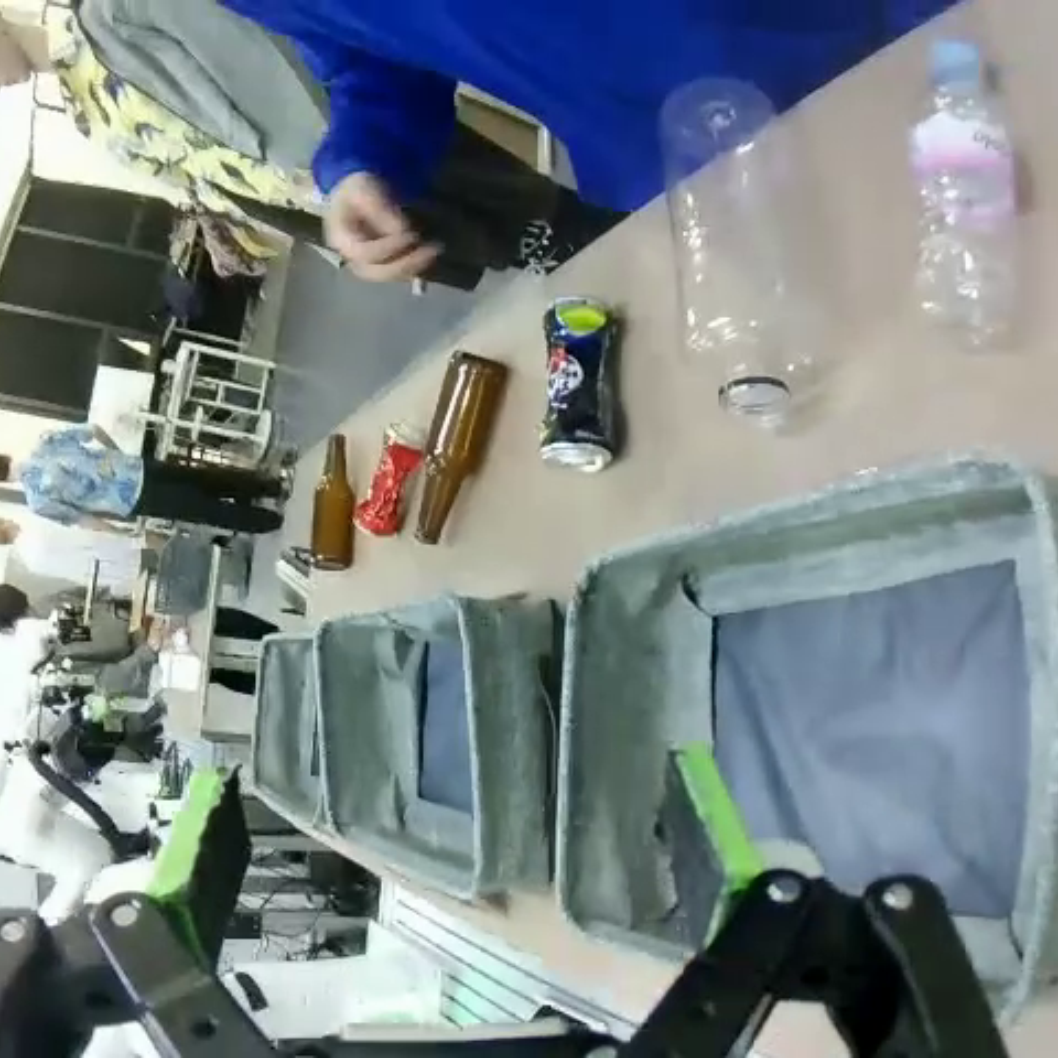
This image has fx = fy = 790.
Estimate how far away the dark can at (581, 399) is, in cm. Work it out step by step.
Actual size ≈ 13.2 cm
Edges: (581, 298), (581, 470)
Size in the image = 470 - 298 = 172 px
Distance from the camera = focal length × actual size / size in the image = 790 × 13.2 / 172 = 60.6 cm
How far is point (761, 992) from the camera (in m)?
0.079
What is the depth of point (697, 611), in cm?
46.5
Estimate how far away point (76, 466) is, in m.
4.138
